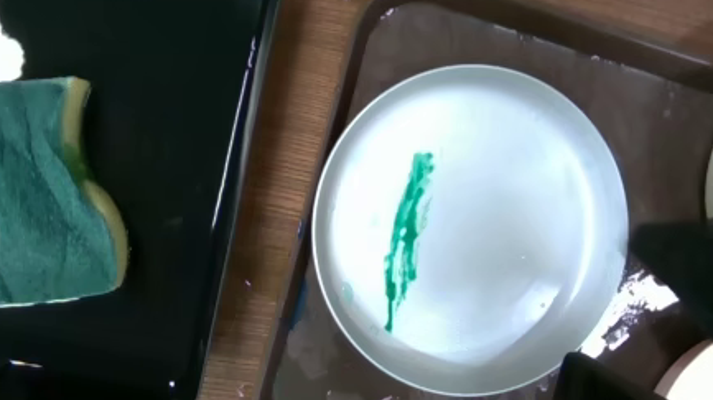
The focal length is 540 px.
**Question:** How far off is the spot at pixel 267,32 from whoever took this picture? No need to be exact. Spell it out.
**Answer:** eleven inches

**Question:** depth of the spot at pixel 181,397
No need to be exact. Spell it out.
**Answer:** eleven inches

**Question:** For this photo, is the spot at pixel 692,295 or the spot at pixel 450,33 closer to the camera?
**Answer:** the spot at pixel 692,295

